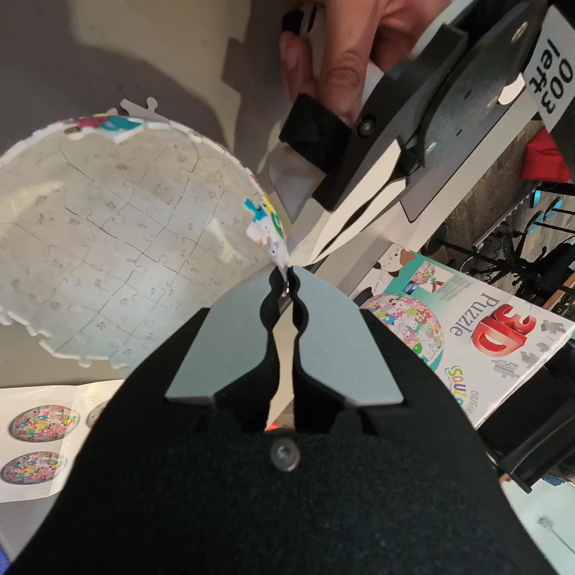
1. How do point (303, 359) and point (434, 240) compare, which is closer to the camera?
Point (303, 359).
2. distance from camera to point (231, 15)? No need to be exact.
14 centimetres.
3. What's the length of the vector from point (231, 15) to point (170, 420)? No need to be exact.
21 centimetres.
4. How far back from the lens is point (170, 420)? No need to be exact.
6 centimetres.
5. So which is further, point (360, 351) or point (285, 67)?
Point (285, 67).
6. What's the camera depth reading for point (151, 101)? No need to be exact.
14 centimetres.
